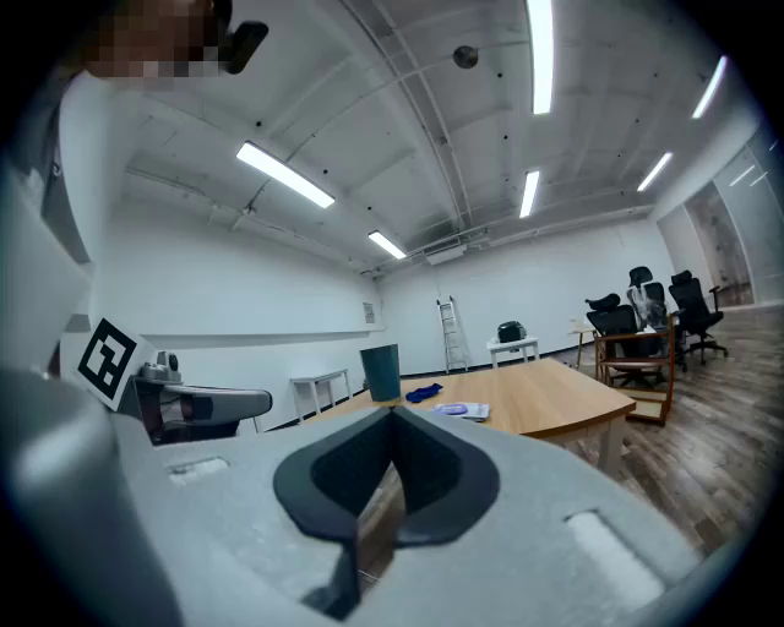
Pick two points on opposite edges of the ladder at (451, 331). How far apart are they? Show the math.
Physical span ≈ 150.6 cm
Edge pixels: (447, 302), (456, 364)
Span in pixels = √((456 - 447)² + (364 - 302)²) = 63 px
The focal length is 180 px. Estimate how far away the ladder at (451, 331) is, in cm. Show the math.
Depth = focal length × physical span / span in pixels = 180 × 150.6 / 63 = 430.3 cm
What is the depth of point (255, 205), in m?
2.08
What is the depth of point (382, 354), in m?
0.91
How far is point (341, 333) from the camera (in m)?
3.73
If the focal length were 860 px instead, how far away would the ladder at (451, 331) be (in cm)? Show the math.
Depth = focal length × physical span / span in pixels = 860 × 150.6 / 63 = 2055.8 cm
